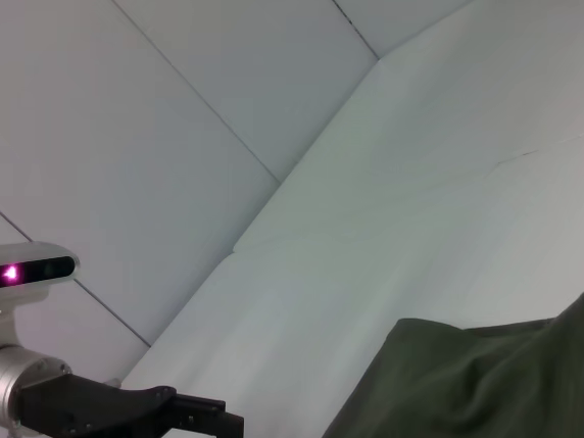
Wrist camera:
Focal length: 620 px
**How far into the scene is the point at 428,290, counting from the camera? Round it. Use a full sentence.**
In this image, the depth of the point at 428,290 is roughly 52 centimetres.

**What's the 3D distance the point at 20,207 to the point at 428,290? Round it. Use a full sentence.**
Measured point to point, the point at 20,207 and the point at 428,290 are 67 centimetres apart.

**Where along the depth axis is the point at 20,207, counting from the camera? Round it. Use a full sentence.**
The point at 20,207 is at a depth of 93 centimetres.

